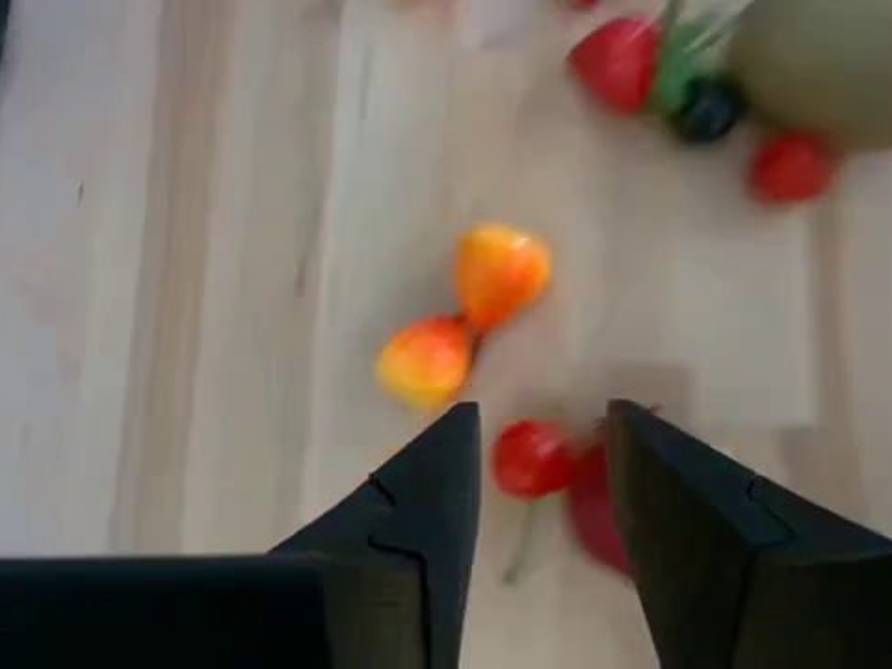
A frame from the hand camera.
Q1. Viewing this image upside down (turned, not mirrored), which side of the red cherry at pixel 792,168 is the dark red round fruit at pixel 532,458 on, left or right?
A1. right

Q2. In a Ken Burns effect going from the dark red round fruit at pixel 532,458 to the red cherry at pixel 792,168, does the view drift left or right?
A2. right

